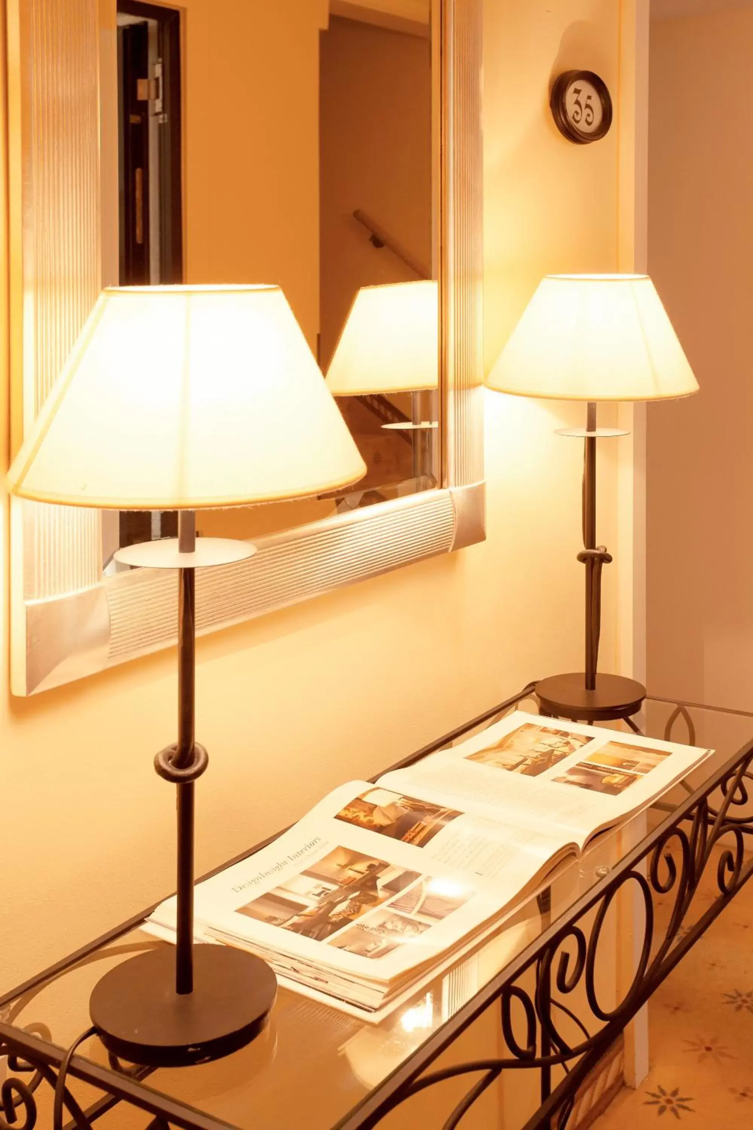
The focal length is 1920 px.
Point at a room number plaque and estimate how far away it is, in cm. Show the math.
Pixel: (581, 106)
Endpoints: (571, 71), (590, 141)
Size in the image = √((590 − 571)² + (141 − 71)²) = 73 px
Actual size ≈ 9.2 cm
Depth = focal length × actual size / size in the image = 1920 × 9.2 / 73 = 242.0 cm
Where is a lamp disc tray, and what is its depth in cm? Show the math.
Pixel: (185, 561)
Endpoints: (113, 555), (255, 550)
Size in the image = √((255 − 113)² + (555 − 550)²) = 142 px
Actual size ≈ 10.9 cm
Depth = focal length × actual size / size in the image = 1920 × 10.9 / 142 = 147.4 cm
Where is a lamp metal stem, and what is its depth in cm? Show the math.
Pixel: (185, 755)
Endpoints: (185, 511), (185, 992)
Size in the image = 992 − 511 = 481 px
Actual size ≈ 37.1 cm
Depth = focal length × actual size / size in the image = 1920 × 37.1 / 481 = 148.1 cm
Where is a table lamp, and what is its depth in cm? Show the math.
Pixel: (184, 455)
Endpoints: (179, 1060), (190, 286)
Size in the image = √((190 − 179)² + (1060 − 286)²) = 774 px
Actual size ≈ 55.6 cm
Depth = focal length × actual size / size in the image = 1920 × 55.6 / 774 = 137.9 cm
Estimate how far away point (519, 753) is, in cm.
202.3
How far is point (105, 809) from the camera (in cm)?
173.6
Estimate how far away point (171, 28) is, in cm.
168.5
